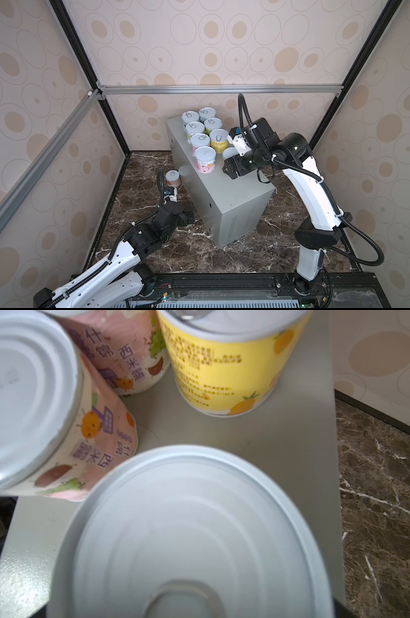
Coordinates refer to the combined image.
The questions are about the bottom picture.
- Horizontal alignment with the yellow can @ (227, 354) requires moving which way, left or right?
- right
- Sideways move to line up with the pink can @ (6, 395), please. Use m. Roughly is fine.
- left 0.07 m
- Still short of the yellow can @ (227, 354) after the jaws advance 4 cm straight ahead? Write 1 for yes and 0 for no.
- 0
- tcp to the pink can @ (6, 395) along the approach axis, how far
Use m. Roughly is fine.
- 0.01 m
